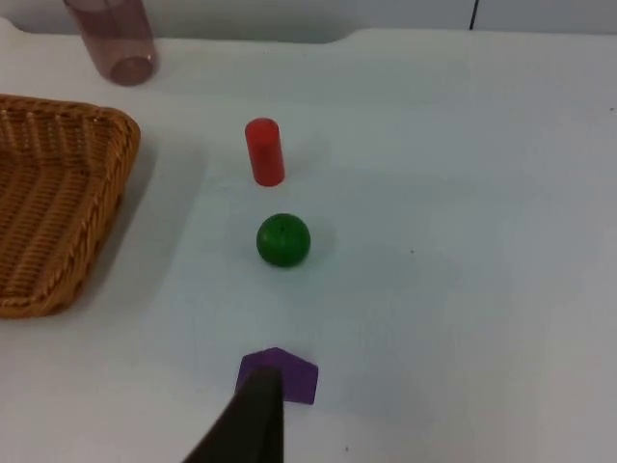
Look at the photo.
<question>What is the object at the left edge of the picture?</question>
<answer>It is a brown woven basket.</answer>
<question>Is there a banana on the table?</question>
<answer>No, there isn't one.</answer>
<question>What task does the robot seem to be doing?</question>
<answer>Picking up small objects from a table</answer>
<question>How far are pixel column 527, row 428 and the block at column 293, row 373 from each other?</question>
<answer>0.166 metres</answer>
